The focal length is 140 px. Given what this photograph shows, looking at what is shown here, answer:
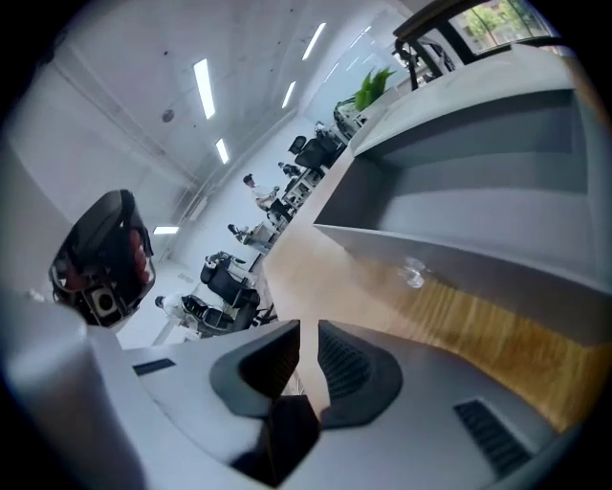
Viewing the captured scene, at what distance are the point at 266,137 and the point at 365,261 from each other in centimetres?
595.2

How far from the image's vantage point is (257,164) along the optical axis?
14.631ft

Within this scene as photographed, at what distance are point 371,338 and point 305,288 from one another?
6.42 inches

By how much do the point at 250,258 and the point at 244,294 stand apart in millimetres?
3603

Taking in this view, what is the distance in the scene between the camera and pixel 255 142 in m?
4.267

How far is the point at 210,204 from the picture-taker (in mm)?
4314

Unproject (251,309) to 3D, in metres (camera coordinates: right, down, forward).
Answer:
(-0.614, 0.690, 1.452)

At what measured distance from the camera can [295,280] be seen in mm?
271

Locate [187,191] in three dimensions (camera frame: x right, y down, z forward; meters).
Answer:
(-3.861, -1.760, 3.693)

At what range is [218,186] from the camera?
14.003 ft

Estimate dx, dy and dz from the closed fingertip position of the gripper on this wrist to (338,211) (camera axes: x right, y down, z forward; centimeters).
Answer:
(4.7, -9.8, 7.4)

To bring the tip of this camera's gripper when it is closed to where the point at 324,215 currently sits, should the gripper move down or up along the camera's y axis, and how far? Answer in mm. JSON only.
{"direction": "up", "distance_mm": 91}

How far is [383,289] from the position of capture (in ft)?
0.401

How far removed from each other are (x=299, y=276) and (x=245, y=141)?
581.1 cm

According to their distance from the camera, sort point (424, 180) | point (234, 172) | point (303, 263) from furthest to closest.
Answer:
point (234, 172)
point (303, 263)
point (424, 180)

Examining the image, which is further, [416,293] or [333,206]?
[333,206]

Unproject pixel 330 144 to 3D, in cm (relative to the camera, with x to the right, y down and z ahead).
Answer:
(34.5, -157.5, 195.8)

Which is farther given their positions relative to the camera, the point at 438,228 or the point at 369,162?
the point at 369,162

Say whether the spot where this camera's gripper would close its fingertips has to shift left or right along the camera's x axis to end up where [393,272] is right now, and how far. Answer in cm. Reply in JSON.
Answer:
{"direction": "right", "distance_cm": 8.8}

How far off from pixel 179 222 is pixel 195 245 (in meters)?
1.004

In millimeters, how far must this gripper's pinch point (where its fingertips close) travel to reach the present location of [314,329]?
72

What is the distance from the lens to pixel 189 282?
4034 mm

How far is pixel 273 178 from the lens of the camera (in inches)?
183.58

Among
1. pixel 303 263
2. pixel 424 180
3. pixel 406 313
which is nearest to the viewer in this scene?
pixel 406 313

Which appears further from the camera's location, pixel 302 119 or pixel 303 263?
pixel 302 119

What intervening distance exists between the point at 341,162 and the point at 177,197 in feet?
16.333

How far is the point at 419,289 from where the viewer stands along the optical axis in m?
0.096
